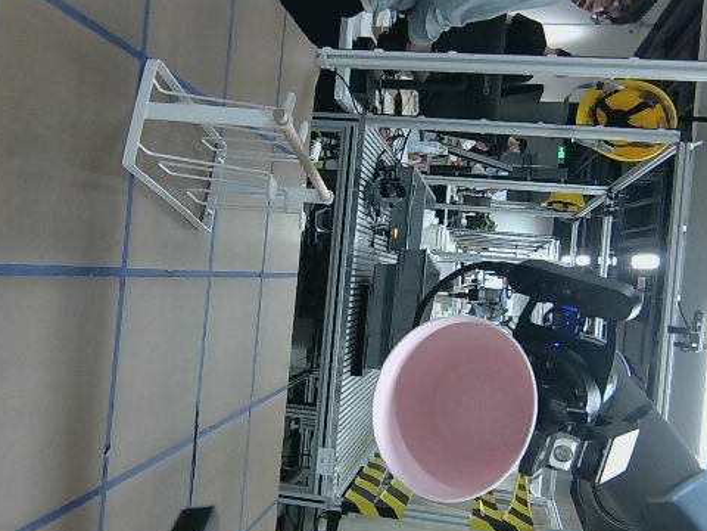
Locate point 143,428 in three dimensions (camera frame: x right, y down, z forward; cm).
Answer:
(-25.5, 19.8, 83.6)

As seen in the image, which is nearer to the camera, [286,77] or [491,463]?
[491,463]

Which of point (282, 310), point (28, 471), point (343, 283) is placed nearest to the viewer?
point (28, 471)

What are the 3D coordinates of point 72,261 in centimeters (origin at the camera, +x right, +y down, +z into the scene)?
(-27.1, -0.4, 66.6)

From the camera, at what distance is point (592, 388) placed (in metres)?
0.40

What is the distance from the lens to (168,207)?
0.85 meters

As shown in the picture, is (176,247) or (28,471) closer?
(28,471)

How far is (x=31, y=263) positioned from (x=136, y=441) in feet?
0.99

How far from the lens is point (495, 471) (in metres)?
0.33

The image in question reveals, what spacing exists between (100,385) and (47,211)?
209 millimetres

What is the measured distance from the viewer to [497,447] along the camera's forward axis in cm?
34.1

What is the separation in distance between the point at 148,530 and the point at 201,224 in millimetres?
400

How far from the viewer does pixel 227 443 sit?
1120mm

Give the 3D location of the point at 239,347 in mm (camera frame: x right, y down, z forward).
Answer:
(-189, 136, 1137)

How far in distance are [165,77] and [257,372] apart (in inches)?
23.96

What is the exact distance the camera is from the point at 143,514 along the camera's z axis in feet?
2.81

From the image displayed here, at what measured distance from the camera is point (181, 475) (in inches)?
37.83

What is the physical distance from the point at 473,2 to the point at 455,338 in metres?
1.52

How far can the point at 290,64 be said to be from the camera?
4.102 feet

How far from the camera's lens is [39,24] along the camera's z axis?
588mm

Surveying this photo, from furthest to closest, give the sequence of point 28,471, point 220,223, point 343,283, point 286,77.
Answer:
1. point 343,283
2. point 286,77
3. point 220,223
4. point 28,471

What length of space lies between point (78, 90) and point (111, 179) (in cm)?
10.1

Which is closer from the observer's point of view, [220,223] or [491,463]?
[491,463]
